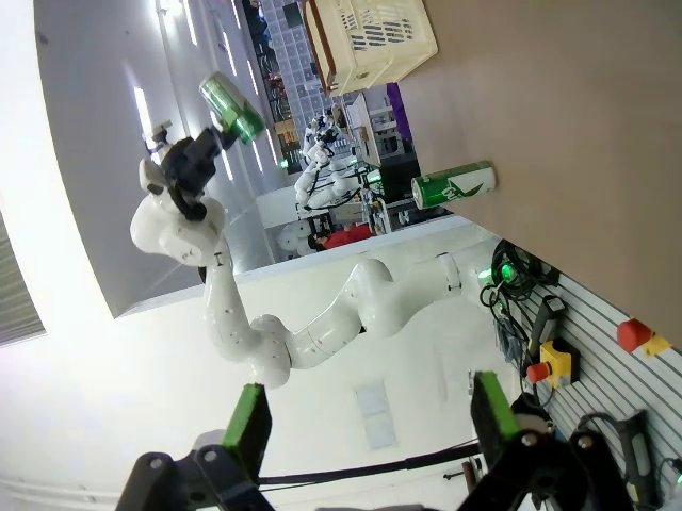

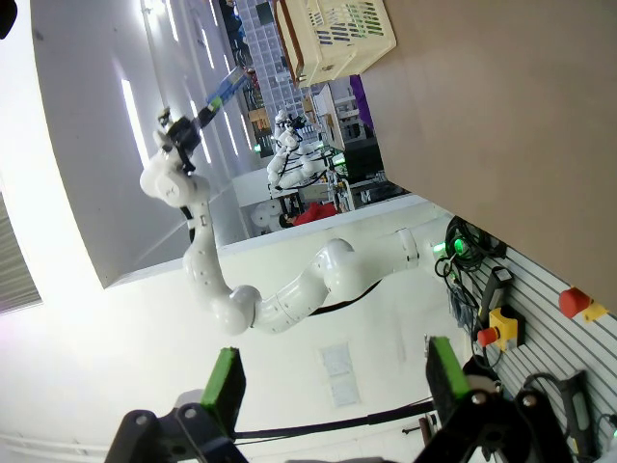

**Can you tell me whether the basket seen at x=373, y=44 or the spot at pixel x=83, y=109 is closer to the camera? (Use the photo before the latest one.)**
The basket seen at x=373, y=44

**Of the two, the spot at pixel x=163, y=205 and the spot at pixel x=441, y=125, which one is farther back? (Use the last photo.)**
The spot at pixel x=163, y=205

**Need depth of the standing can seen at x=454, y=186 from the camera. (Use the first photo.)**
About 0.57 m

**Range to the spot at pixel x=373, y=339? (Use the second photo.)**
About 1.99 m

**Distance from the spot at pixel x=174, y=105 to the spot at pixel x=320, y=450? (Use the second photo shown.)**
About 3.71 m

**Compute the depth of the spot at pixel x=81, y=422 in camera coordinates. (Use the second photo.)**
About 2.28 m

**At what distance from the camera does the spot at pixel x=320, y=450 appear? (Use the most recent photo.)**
About 2.08 m

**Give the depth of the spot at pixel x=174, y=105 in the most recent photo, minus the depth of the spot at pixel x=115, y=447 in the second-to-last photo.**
1.38 m

